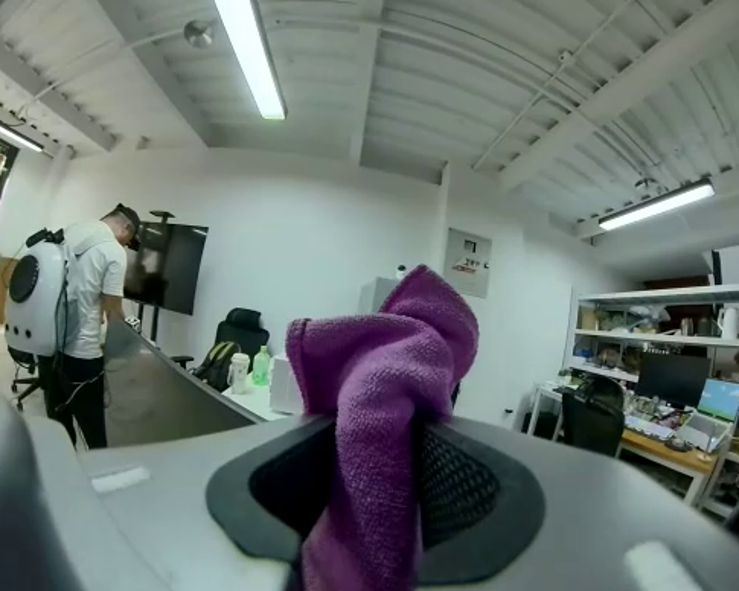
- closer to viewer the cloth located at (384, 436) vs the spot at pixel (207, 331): The cloth located at (384, 436).
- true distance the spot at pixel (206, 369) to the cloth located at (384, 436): 1.85m.
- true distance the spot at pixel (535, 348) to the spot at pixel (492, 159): 1.92m.
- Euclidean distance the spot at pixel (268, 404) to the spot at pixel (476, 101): 2.24m.
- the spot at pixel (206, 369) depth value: 1.42m.
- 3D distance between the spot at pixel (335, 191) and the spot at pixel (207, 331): 1.71m.
